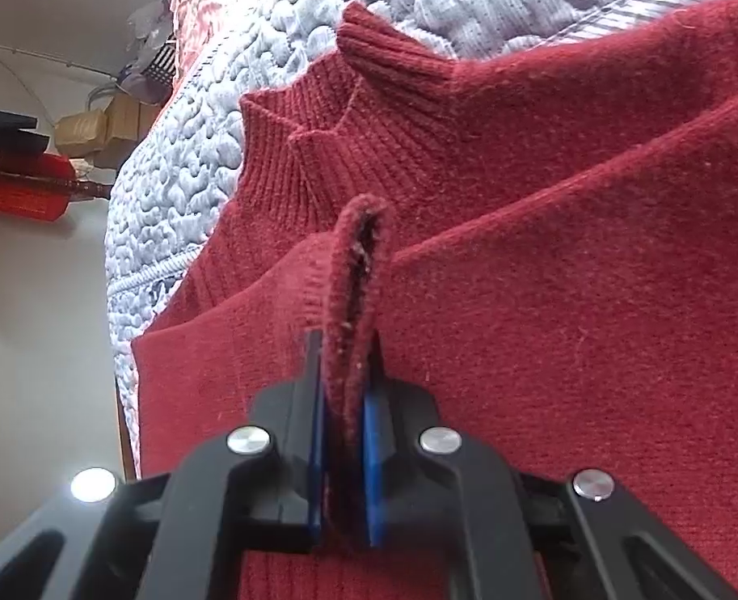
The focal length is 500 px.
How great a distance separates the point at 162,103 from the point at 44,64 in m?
0.69

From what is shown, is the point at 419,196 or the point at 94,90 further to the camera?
the point at 94,90

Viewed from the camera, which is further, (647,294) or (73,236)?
(73,236)

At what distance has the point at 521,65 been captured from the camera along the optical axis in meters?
0.14

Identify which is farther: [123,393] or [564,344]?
[123,393]

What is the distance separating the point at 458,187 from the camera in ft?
0.58

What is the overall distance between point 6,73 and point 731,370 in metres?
2.65

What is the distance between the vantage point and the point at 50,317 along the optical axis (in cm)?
193.9

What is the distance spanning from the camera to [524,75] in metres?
0.14

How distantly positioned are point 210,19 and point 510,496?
0.99 metres

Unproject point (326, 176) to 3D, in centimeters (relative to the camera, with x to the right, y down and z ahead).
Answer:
(-2.0, -5.6, 22.2)

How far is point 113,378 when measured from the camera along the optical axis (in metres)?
2.17

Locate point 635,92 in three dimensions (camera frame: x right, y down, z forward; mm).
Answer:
(76, -55, 115)

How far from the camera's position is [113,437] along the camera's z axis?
2.12 metres

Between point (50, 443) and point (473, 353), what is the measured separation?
2.36 meters

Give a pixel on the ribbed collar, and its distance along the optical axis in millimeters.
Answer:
(339, 116), 217 millimeters

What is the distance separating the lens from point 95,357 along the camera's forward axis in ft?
6.92

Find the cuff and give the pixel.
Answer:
(347,309)

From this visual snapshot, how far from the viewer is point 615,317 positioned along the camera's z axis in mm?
136
